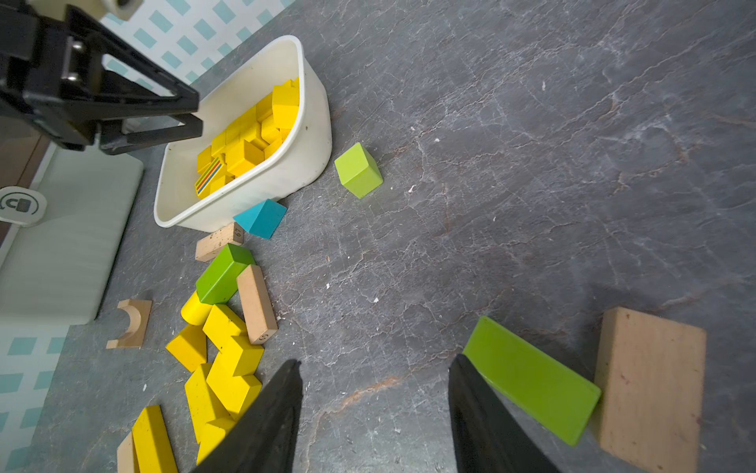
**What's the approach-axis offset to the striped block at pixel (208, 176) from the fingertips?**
11.4 inches

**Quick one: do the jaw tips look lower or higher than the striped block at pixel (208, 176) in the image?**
lower

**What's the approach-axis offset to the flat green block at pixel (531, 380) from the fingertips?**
1.1 inches

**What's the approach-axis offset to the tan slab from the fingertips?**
0.5 inches

